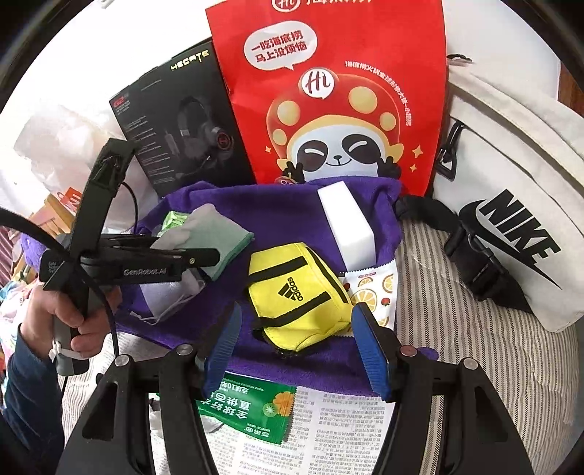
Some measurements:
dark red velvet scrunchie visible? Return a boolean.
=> false
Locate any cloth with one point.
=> 219,234
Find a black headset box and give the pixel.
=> 183,124
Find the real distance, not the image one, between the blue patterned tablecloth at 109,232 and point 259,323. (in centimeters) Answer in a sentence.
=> I can't tell, because I don't see any blue patterned tablecloth.
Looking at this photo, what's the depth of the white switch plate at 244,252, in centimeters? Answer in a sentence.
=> I'd need a view that shows the white switch plate, and this one doesn't.
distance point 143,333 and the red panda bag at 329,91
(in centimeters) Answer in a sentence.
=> Point 143,333 and the red panda bag at 329,91 sit about 30.4 centimetres from each other.
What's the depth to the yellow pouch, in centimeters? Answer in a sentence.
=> The range from the camera to the yellow pouch is 19.5 centimetres.
